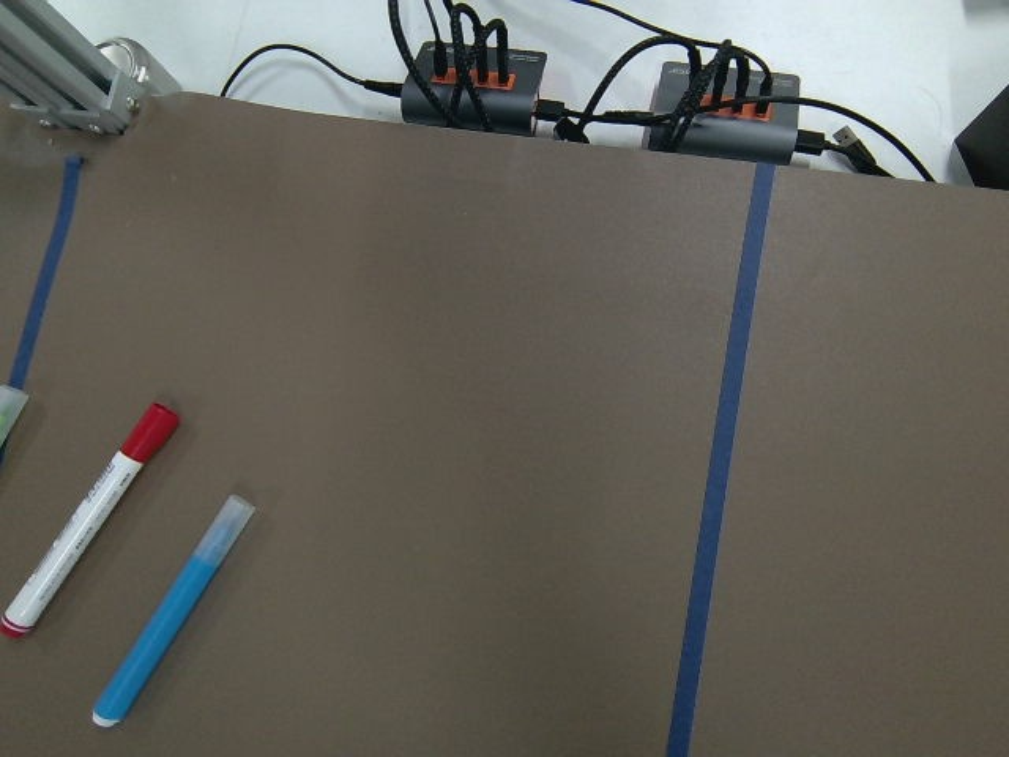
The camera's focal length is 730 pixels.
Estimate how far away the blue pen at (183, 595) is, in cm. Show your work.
Physical size ≈ 13.2 cm
Edge pixels: (100, 725), (244, 502)
Apparent size = √((244 − 100)² + (725 − 502)²) = 265 px
Depth = focal length × physical size ÷ apparent size = 730 × 13.2 ÷ 265 = 36.4 cm
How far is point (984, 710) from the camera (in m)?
0.338
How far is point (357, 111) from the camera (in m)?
0.547
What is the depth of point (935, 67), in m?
0.501
